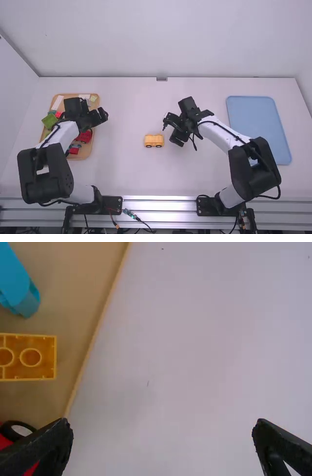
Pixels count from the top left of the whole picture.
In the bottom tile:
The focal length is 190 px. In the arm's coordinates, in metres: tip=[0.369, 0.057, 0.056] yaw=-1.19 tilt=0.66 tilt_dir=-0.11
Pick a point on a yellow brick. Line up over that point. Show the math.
Yellow brick: at (30, 357)
Spot straight below the gripper: (128, 407)
Error right in the image ≈ -0.075 m
Error up in the image ≈ 0.042 m
Image right, in the arm's axes = (cos(yaw), sin(yaw)) = (cos(-1.19), sin(-1.19)) = (0.372, -0.928)
Image up, in the arm's axes = (-sin(yaw), cos(yaw)) = (0.928, 0.372)
Move = error right · image right + error up · image up = -0.075 · (0.372, -0.928) + 0.042 · (0.928, 0.372) = (0.011, 0.085) m
New position = tip + move = (0.369, 0.057) + (0.011, 0.085) = (0.380, 0.142) m
Distance to move = √(0.011² + 0.085²) = 0.086 m
Lined up before moving (within 0.02 m)? 0.086 ≥ 0.02, so no
